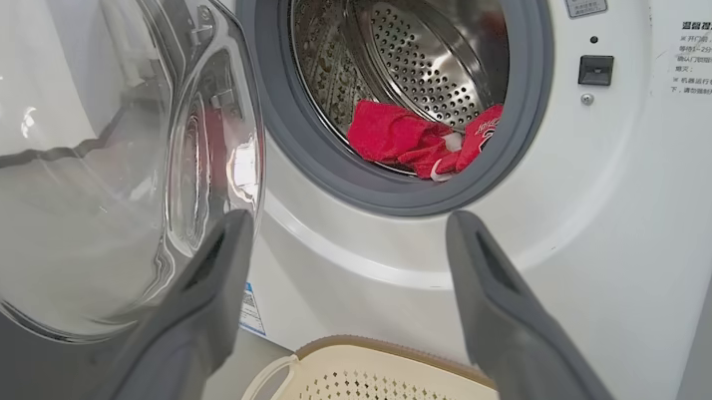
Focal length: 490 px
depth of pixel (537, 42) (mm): 371
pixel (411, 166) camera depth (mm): 574
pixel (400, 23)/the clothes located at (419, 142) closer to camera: clothes located at (419, 142)
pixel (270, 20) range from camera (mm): 538
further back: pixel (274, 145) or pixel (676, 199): pixel (274, 145)
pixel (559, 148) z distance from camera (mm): 404
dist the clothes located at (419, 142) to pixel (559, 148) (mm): 187
